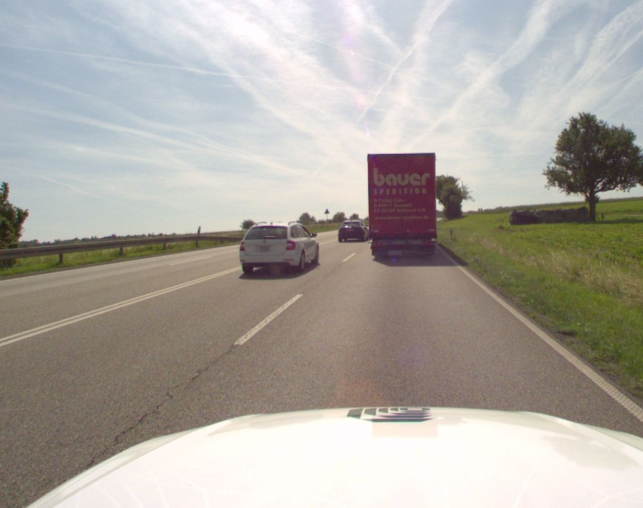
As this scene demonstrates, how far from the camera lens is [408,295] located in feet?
32.6

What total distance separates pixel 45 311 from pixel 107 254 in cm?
1712

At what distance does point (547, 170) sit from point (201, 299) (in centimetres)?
5030

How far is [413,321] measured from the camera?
24.1 feet

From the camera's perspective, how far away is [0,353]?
261 inches

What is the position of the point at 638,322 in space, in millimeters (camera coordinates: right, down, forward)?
(4255, 914, 6372)

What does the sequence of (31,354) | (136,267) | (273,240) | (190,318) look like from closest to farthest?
(31,354) < (190,318) < (273,240) < (136,267)

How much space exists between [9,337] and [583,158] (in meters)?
53.3

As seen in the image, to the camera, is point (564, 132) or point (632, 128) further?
point (564, 132)

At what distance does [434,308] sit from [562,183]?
50376 mm

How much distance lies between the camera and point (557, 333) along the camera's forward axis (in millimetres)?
6418

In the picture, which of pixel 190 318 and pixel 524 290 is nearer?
pixel 190 318

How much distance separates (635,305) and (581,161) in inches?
1977

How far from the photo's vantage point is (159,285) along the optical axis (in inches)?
522

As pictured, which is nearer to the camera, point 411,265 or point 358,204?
point 411,265

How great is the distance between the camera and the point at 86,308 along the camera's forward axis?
9.89 m

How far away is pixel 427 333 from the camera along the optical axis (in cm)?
661

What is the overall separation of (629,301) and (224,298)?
7610mm

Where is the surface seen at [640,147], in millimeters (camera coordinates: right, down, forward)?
(31544, -10221, 45652)

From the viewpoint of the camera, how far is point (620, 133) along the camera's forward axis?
49091mm

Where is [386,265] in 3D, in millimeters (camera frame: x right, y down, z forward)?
(2213, 339, 16357)

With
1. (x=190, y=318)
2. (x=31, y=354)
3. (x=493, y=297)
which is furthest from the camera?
(x=493, y=297)

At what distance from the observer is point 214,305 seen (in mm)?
9611
